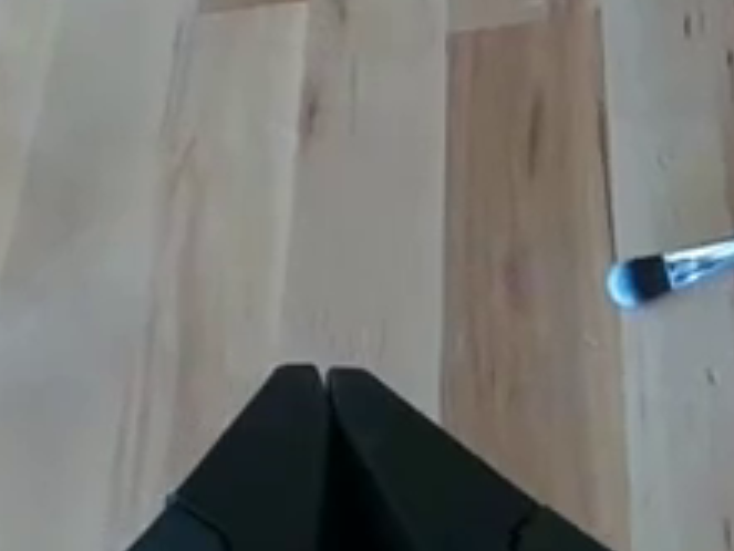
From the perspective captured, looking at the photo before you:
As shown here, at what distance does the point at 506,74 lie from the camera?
0.311 m

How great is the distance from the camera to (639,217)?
284 millimetres

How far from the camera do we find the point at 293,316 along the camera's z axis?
0.961 feet

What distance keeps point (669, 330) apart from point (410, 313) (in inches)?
2.50

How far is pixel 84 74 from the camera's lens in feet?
1.138

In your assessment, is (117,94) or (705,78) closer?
(705,78)

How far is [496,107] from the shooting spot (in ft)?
1.007

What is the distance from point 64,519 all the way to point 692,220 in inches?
7.07

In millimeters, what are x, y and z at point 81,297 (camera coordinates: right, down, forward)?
(-84, 6, 310)

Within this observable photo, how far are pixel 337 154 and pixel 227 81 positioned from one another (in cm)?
4.8

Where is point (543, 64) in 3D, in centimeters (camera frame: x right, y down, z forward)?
(4.9, -6.0, 31.0)

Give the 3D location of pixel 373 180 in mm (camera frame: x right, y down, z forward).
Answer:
(1, -27, 306)

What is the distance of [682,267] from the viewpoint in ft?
0.896

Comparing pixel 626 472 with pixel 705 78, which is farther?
pixel 705 78

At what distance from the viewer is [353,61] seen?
32.5 cm

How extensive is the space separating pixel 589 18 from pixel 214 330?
0.138 meters

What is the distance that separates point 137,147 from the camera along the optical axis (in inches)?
12.94

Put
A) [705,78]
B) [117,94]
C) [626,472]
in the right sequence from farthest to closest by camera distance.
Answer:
[117,94]
[705,78]
[626,472]

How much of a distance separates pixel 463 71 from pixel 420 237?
0.054 meters

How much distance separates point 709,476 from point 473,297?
0.070m

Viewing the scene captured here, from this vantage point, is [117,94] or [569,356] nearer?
[569,356]

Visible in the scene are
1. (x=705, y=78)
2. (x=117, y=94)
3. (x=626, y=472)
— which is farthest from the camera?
(x=117, y=94)

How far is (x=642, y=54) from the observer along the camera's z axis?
11.98 inches
